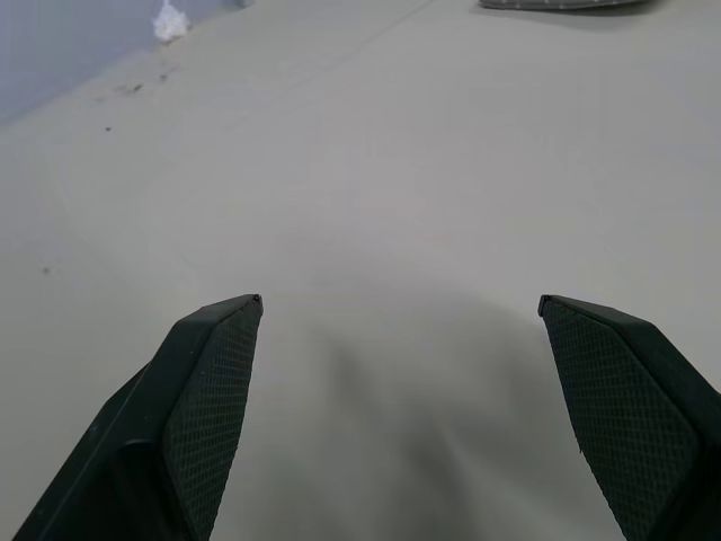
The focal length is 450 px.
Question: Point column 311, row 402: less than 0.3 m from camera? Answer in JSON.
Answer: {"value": true}

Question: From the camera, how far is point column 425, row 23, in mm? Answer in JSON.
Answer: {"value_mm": 326}

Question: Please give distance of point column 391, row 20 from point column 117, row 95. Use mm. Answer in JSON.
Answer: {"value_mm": 317}

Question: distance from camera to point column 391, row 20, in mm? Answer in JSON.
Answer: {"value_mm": 352}

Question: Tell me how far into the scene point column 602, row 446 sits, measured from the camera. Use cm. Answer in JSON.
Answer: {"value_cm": 8}

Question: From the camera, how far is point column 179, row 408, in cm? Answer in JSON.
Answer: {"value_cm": 6}

